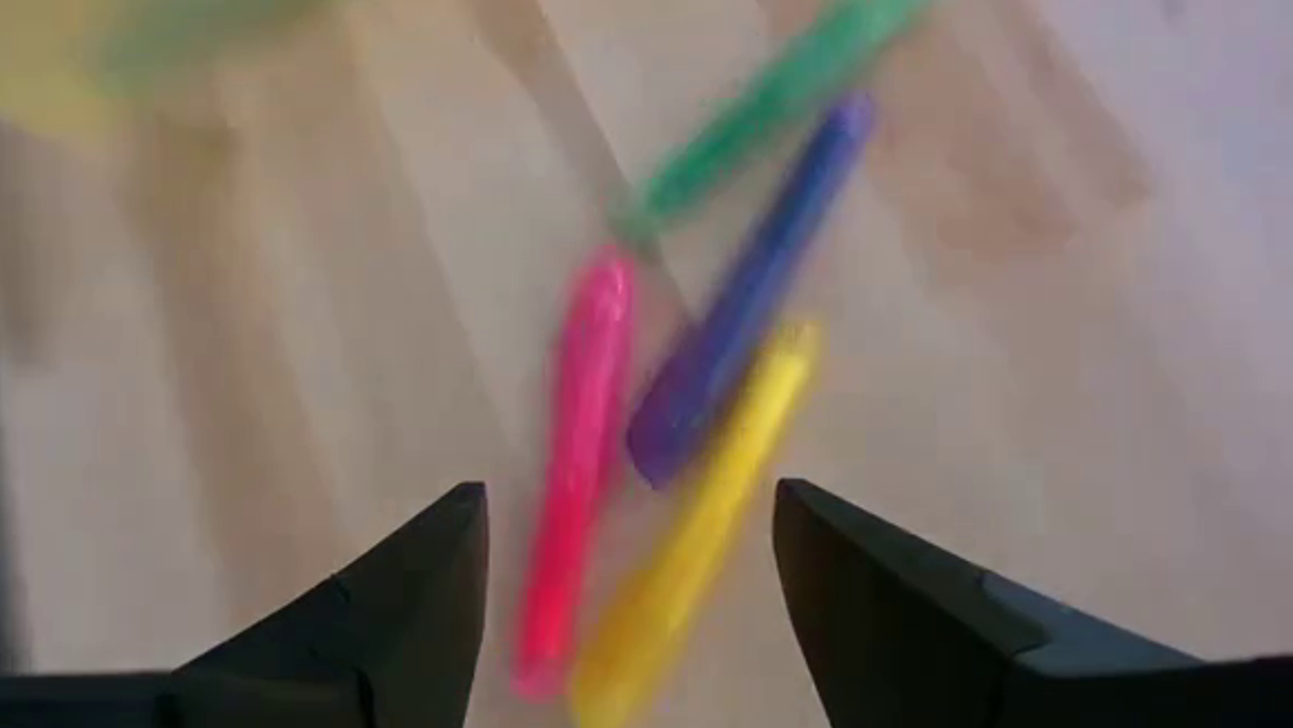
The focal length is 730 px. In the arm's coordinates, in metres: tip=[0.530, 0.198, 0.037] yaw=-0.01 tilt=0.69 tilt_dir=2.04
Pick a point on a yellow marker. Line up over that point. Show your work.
Yellow marker: at (637, 644)
Spot straight below the gripper: (690, 532)
Error right in the image ≈ -0.010 m
Error up in the image ≈ -0.021 m
Image right, in the arm's axes = (cos(yaw), sin(yaw)) = (cos(-0.01), sin(-0.01)) = (1.000, -0.010)
Image up, in the arm's axes = (-sin(yaw), cos(yaw)) = (0.010, 1.000)
Move = error right * image right + error up * image up = -0.010 * (1.000, -0.010) + (-0.021) * (0.010, 1.000) = (-0.010, -0.021) m
New position = tip + move = (0.530, 0.198) + (-0.010, -0.021) = (0.520, 0.177) m
Distance to move = sqrt((-0.010)^2 + (-0.021)^2) = 0.023 m
Lined up before moving (within 0.02 m)? 0.023 >= 0.02, so no
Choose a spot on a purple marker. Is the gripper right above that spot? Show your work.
Purple marker: at (693, 388)
Spot straight below the gripper: (690, 532)
Error right in the image ≈ 0.002 m
Error up in the image ≈ 0.028 m
Image right, in the arm's axes = (cos(yaw), sin(yaw)) = (cos(-0.01), sin(-0.01)) = (1.000, -0.010)
Image up, in the arm's axes = (-sin(yaw), cos(yaw)) = (0.010, 1.000)
Move = error right * image right + error up * image up = 0.002 * (1.000, -0.010) + 0.028 * (0.010, 1.000) = (0.002, 0.028) m
New position = tip + move = (0.530, 0.198) + (0.002, 0.028) = (0.532, 0.226) m
Distance to move = sqrt(0.002^2 + 0.028^2) = 0.028 m
Lined up (within 0.02 m)? 0.028 >= 0.02, so no
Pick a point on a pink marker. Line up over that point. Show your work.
Pink marker: at (588, 410)
Spot straight below the gripper: (690, 532)
Error right in the image ≈ -0.020 m
Error up in the image ≈ 0.025 m
Image right, in the arm's axes = (cos(yaw), sin(yaw)) = (cos(-0.01), sin(-0.01)) = (1.000, -0.010)
Image up, in the arm's axes = (-sin(yaw), cos(yaw)) = (0.010, 1.000)
Move = error right * image right + error up * image up = -0.020 * (1.000, -0.010) + 0.025 * (0.010, 1.000) = (-0.020, 0.025) m
New position = tip + move = (0.530, 0.198) + (-0.020, 0.025) = (0.510, 0.223) m
Distance to move = sqrt((-0.020)^2 + 0.025^2) = 0.032 m
Lined up before moving (within 0.02 m)? 0.032 >= 0.02, so no
